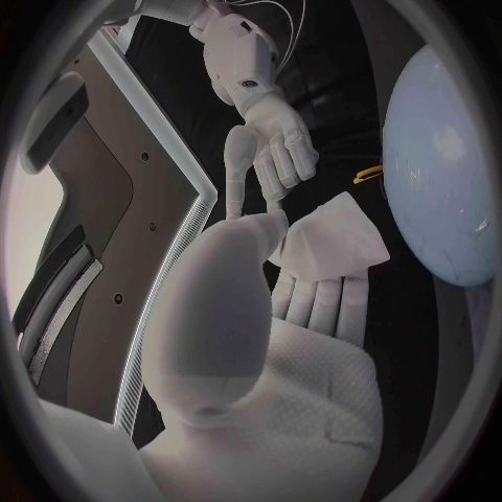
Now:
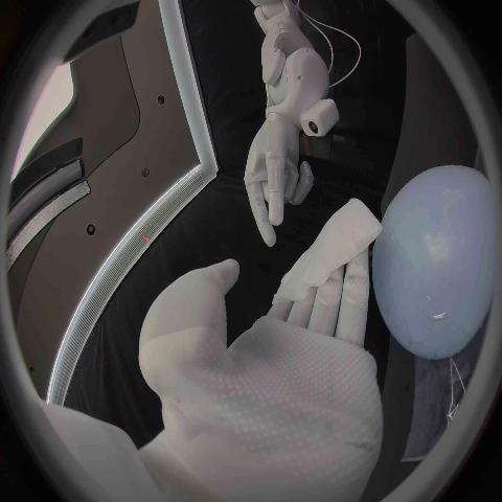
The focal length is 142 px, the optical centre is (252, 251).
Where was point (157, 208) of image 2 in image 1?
[173, 253]
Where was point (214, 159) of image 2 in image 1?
[211, 184]
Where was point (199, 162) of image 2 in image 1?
[198, 194]
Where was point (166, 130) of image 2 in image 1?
[159, 180]
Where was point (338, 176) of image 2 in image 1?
[331, 137]
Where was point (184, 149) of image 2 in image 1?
[181, 188]
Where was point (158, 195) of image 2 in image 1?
[171, 241]
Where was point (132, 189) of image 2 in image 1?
[145, 247]
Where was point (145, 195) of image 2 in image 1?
[159, 246]
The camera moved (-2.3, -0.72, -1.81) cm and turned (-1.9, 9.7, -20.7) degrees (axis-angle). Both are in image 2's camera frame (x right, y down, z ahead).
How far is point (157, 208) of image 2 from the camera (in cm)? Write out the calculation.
In image 1: (173, 253)
Lens distortion: too large to triangulate
Estimated depth: about 112.6 cm
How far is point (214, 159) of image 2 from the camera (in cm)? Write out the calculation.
In image 1: (211, 184)
Lens distortion: too large to triangulate
Estimated depth: about 149.3 cm
